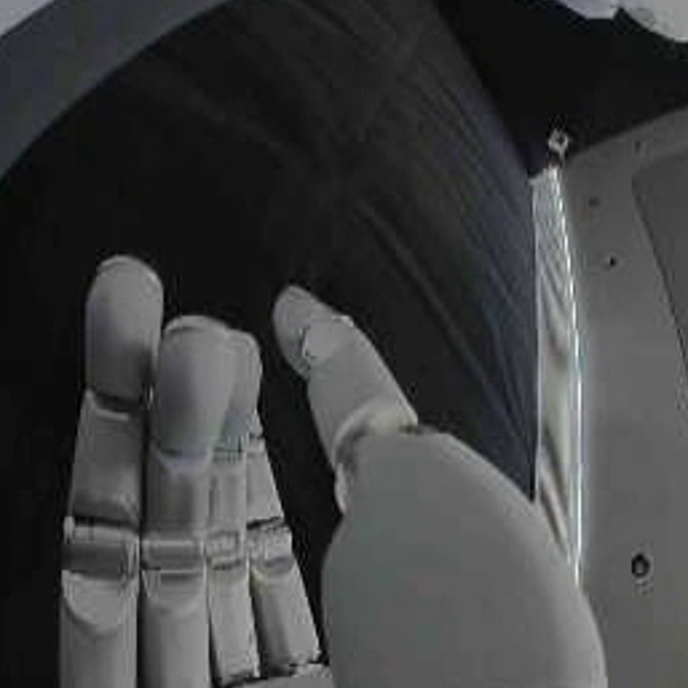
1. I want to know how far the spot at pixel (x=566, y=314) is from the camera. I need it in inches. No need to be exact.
about 86 inches
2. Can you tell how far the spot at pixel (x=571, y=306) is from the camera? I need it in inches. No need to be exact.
about 86 inches
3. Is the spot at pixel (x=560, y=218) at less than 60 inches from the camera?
no
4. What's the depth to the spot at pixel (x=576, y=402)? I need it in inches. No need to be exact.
about 74 inches
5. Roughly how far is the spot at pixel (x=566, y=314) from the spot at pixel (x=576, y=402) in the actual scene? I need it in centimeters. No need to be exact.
about 53 centimeters
